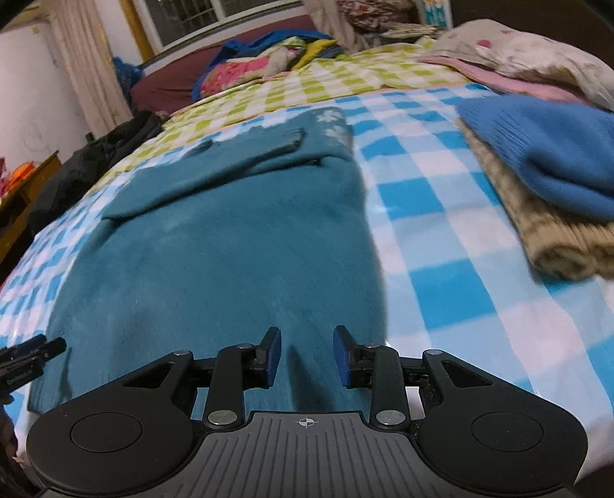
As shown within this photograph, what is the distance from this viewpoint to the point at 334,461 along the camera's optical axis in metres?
0.044

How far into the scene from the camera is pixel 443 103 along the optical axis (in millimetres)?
468

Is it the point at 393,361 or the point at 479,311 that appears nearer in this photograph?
the point at 393,361

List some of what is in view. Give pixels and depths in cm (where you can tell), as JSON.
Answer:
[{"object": "blue knit", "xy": [545, 149]}, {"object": "sleeve", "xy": [215, 169], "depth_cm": 35.9}]

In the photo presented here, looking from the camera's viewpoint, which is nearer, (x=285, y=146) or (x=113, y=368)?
(x=113, y=368)

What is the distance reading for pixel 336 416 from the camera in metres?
0.057

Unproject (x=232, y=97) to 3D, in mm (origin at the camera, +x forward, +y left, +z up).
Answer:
(985, 304, 673)

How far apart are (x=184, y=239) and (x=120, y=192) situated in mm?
252

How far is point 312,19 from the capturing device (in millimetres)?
1496

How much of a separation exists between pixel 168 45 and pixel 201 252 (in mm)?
2598

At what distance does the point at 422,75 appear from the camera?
0.629 m

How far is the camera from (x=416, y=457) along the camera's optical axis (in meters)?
0.043

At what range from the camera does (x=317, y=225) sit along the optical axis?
26.0cm

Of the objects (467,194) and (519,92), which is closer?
(467,194)

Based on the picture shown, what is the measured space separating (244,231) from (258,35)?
6.805 feet

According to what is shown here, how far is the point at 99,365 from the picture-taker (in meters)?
0.214

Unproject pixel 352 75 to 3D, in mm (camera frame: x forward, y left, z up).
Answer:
(719, -134, 571)

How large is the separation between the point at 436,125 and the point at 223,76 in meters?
1.707
